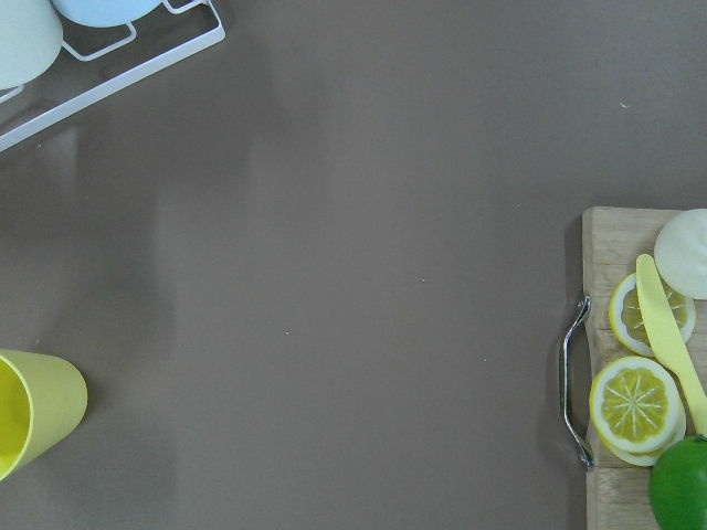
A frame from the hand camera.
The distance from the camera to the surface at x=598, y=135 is 0.378 meters.
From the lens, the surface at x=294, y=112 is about 0.372 meters away.
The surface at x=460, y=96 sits 0.378 meters from the camera.
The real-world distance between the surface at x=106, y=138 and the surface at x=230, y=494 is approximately 0.261 meters.
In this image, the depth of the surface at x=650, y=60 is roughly 0.386 meters.
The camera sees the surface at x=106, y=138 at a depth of 0.365 meters.
